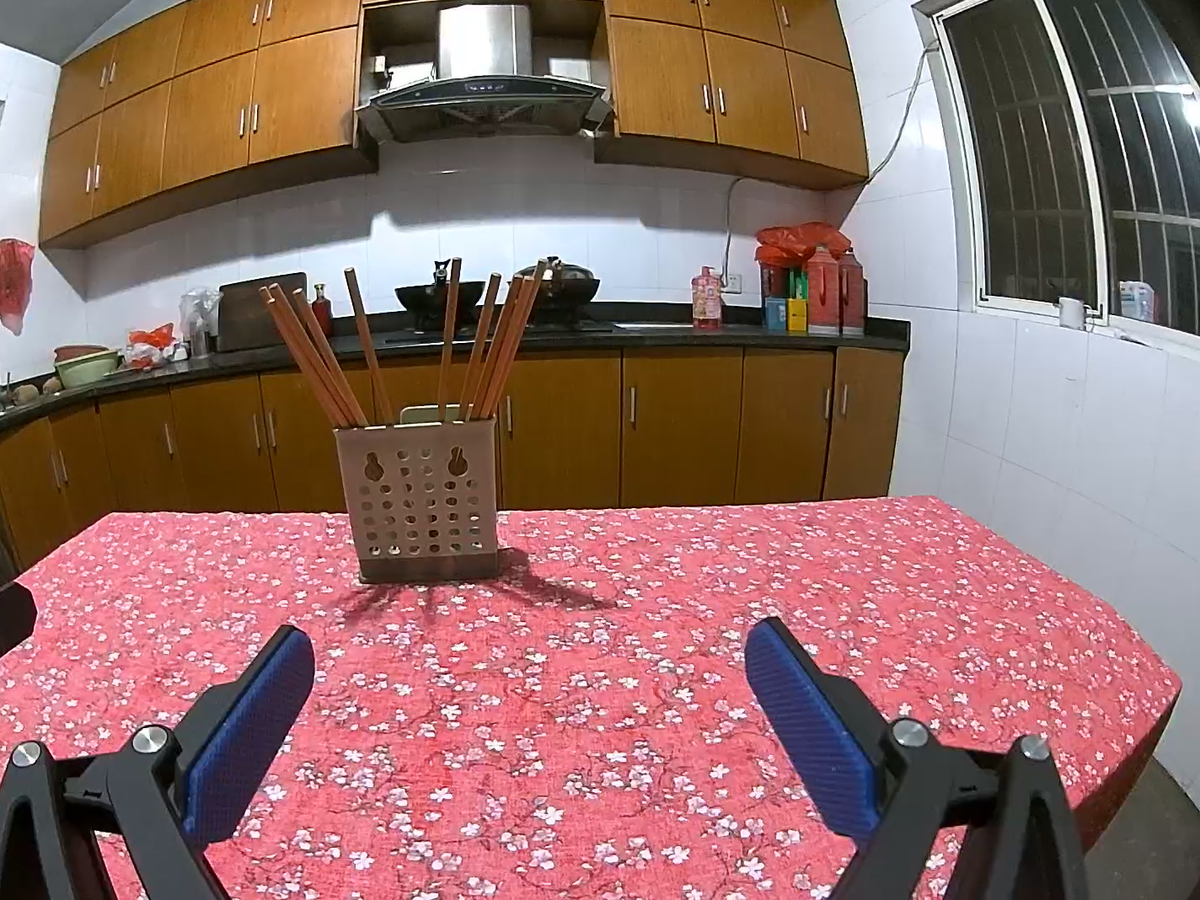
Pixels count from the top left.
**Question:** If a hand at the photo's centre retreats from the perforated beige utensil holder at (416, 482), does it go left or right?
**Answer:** right

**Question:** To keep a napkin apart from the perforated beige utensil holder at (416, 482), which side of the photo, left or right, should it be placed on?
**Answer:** right

